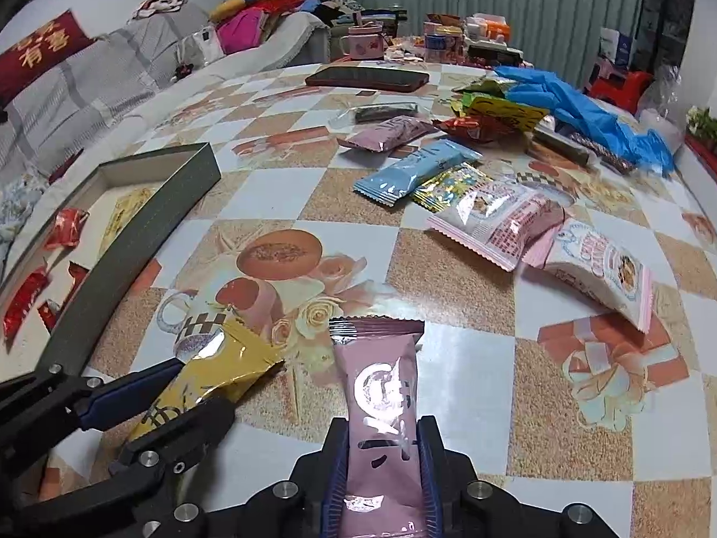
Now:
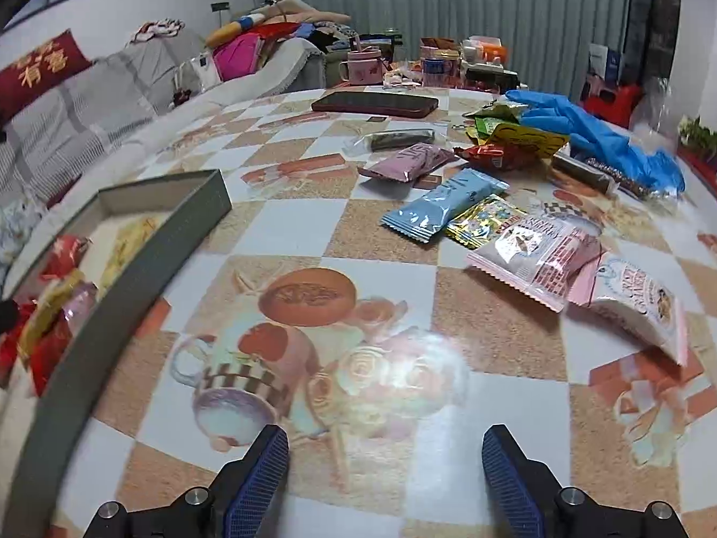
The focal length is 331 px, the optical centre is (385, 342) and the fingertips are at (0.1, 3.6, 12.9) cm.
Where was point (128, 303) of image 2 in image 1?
[122, 265]
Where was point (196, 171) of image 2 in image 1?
[191, 144]
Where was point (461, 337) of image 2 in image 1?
[412, 290]
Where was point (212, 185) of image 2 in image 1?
[202, 157]
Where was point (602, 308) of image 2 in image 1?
[558, 270]
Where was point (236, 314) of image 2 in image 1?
[217, 271]
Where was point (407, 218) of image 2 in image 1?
[377, 185]
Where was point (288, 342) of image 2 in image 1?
[259, 293]
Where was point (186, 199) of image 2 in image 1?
[177, 171]
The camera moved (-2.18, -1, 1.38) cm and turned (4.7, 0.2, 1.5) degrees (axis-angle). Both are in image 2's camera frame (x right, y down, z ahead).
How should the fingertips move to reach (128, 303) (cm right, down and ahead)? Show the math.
Match in image 1: (122, 265)
Lens distortion: too large to triangulate
Estimated depth ~ 14.7 cm
Right of the camera ~ -14.8 cm
Down from the camera ~ -2.3 cm
From the fingertips = (right, down, depth) - fingertips = (-14.8, -2.3, 14.7) - (0.1, 3.6, 12.9) = (-14.9, -5.9, 1.8) cm
Would closing now pinch that exact spot? no
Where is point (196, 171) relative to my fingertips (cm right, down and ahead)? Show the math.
Match in image 1: (191, 144)
Lens distortion: too large to triangulate
Estimated depth ~ 19.9 cm
Right of the camera ~ -14.5 cm
Down from the camera ~ -13.2 cm
From the fingertips = (right, down, depth) - fingertips = (-14.5, -13.2, 19.9) - (0.1, 3.6, 12.9) = (-14.6, -16.8, 7.0) cm
Would closing now pinch that exact spot? no
